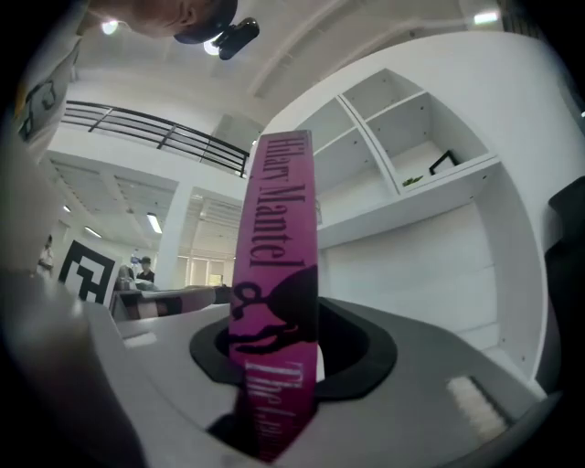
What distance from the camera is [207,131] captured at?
91.30 inches

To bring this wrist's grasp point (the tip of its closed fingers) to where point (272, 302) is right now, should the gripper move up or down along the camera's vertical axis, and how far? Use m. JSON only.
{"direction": "up", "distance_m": 0.020}

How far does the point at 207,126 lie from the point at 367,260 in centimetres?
382.2

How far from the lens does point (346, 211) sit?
630 millimetres

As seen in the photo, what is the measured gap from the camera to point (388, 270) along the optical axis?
464 millimetres

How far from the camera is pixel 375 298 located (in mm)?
475

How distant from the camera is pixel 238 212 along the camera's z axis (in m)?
2.700

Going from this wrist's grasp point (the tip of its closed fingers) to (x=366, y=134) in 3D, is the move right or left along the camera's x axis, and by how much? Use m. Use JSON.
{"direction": "right", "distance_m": 0.241}

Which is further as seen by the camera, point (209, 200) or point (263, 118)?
point (263, 118)

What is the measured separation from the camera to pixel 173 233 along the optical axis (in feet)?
4.329

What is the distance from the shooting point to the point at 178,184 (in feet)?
4.815

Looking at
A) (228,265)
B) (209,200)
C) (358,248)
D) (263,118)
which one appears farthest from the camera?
(228,265)

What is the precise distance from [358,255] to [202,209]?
270.4cm

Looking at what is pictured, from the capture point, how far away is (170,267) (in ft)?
3.978

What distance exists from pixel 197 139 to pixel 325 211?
2809 millimetres

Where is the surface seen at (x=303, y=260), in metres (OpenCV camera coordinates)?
(0.005, 0.014, 0.067)

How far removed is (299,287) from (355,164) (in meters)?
0.657

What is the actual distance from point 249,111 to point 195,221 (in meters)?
3.033

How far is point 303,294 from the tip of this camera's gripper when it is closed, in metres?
0.052

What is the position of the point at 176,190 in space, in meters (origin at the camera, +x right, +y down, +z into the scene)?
(-1.525, -0.545, 1.438)

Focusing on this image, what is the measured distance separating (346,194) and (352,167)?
13.0 centimetres

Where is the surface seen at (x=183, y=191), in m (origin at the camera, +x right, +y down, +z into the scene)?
(-1.461, -0.540, 1.495)

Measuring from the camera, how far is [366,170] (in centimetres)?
58.1

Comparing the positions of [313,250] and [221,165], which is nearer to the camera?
[313,250]

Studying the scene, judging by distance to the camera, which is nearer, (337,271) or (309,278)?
(309,278)

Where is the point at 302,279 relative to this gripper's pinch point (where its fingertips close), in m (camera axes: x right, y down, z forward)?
(0.011, -0.031, -0.042)

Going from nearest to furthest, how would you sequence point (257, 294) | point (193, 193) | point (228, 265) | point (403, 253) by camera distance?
1. point (257, 294)
2. point (403, 253)
3. point (193, 193)
4. point (228, 265)
